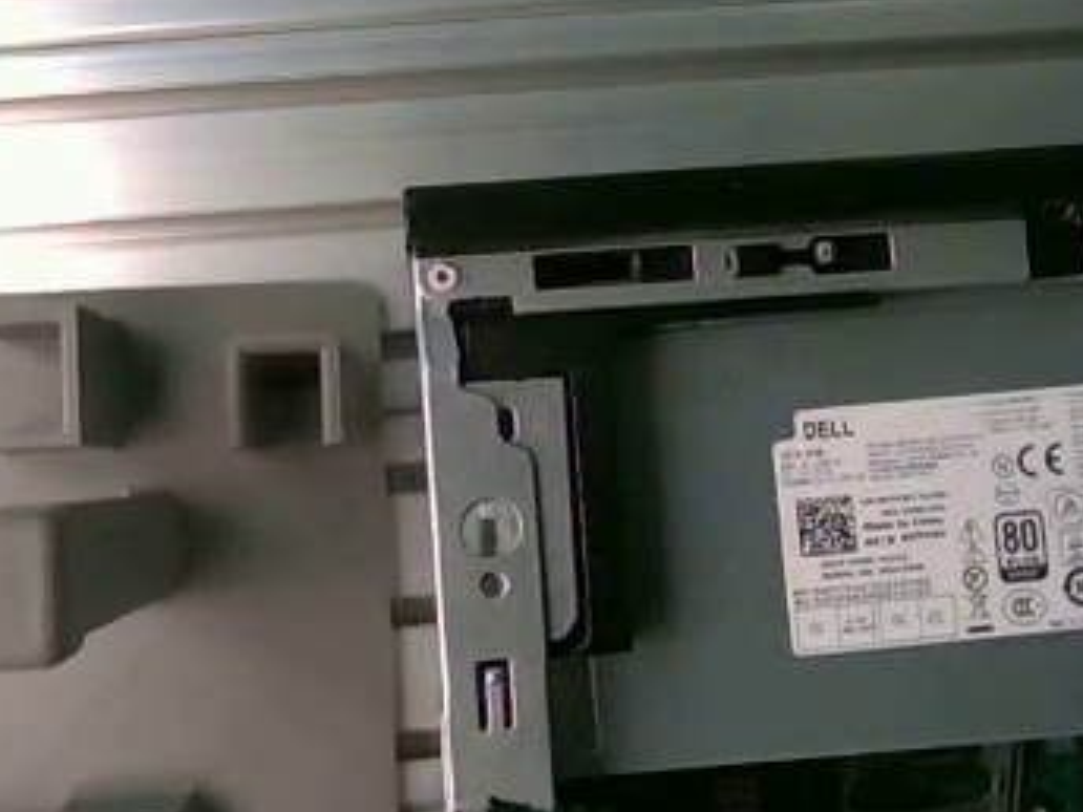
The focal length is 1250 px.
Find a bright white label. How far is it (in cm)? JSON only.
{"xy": [1002, 514], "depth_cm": 21.8}
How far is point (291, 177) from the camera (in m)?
0.380
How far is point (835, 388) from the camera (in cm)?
21.8
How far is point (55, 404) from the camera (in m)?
0.368
